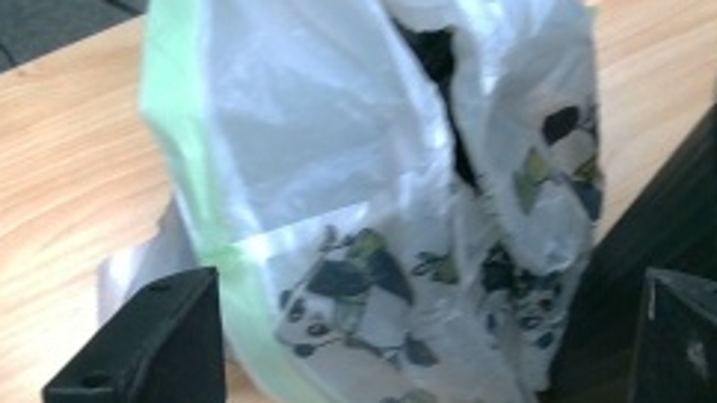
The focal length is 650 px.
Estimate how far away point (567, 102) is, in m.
0.292
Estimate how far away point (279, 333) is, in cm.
27.1
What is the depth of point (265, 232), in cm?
27.2
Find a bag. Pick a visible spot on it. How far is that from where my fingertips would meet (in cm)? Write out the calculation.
Where the fingertips would meet: at (420, 319), depth ≈ 11.4 cm
Bag: at (389, 170), depth ≈ 23.8 cm
Forward = object depth − fingertip depth = 23.8 − 11.4 = 12.4 cm
Right of the fingertips ≈ -0.1 cm
Down from the fingertips ≈ -4.7 cm
Total distance = √(forward² + right² + down²) = √(12.4² + (-0.1)² + (-4.7)²) = 13.3 cm
